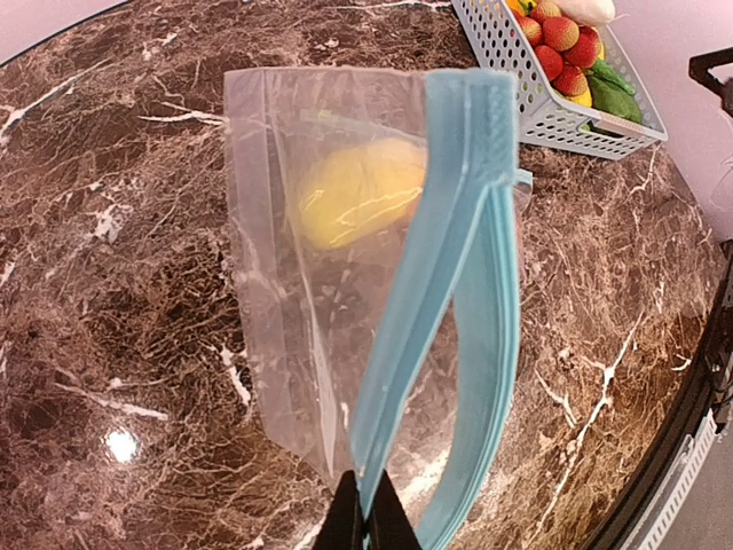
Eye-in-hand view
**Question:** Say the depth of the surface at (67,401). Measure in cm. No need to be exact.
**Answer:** Around 20 cm.

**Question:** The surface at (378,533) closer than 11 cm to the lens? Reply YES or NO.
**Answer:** YES.

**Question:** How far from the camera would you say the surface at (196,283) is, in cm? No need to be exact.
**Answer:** Around 25 cm.

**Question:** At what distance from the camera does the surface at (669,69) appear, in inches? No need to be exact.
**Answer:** Around 18 in.

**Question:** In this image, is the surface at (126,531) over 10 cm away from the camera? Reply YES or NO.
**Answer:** YES.

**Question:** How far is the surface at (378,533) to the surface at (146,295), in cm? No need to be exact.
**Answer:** Around 23 cm.

